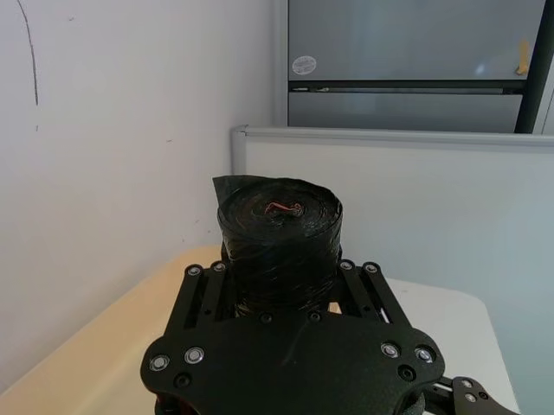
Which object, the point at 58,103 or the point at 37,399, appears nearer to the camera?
the point at 37,399

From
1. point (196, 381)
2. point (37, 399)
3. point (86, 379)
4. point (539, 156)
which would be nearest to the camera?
point (196, 381)

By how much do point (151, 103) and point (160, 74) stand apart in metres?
0.050

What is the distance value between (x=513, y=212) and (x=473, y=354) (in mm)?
327

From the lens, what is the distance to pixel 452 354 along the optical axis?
446 millimetres

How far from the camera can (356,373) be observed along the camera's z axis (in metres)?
0.095

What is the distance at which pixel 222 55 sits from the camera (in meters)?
0.671

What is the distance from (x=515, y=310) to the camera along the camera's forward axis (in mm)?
701

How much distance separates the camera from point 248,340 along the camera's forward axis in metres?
0.105

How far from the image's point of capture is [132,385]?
382 millimetres

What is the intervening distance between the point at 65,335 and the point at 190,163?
1.097 ft

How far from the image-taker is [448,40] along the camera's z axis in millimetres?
786

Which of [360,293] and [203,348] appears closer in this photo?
[203,348]

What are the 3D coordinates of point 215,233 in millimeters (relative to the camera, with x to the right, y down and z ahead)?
(-137, 48, 760)

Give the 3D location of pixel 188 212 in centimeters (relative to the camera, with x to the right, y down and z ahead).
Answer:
(-16.8, 0.1, 64.3)

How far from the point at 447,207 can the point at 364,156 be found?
0.190 meters

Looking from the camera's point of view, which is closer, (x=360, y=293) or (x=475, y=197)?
(x=360, y=293)

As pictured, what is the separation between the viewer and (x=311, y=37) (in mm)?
862

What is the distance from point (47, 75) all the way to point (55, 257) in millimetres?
203

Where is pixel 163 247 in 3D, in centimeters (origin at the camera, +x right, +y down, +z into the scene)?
(-19.6, 6.2, 58.6)

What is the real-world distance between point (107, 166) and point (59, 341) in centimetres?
22.7

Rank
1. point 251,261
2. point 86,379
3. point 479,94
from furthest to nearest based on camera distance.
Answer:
point 479,94, point 86,379, point 251,261

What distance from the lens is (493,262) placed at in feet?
2.229
